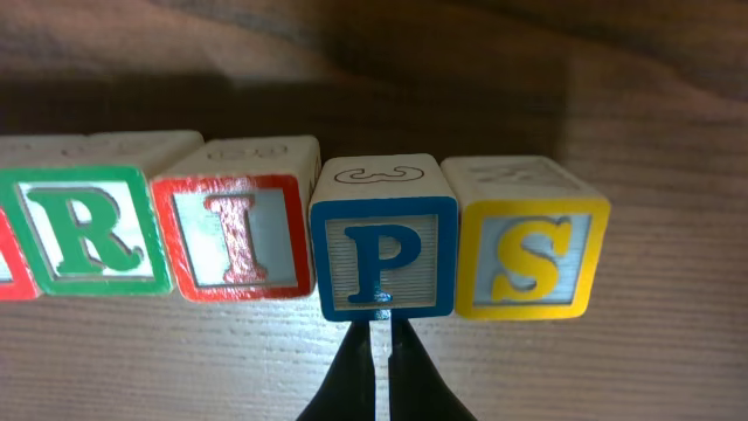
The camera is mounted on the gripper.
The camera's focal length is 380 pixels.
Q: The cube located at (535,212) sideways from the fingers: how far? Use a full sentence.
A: The left/right gap between the gripper fingers and the cube located at (535,212) measures 3.3 cm to the right.
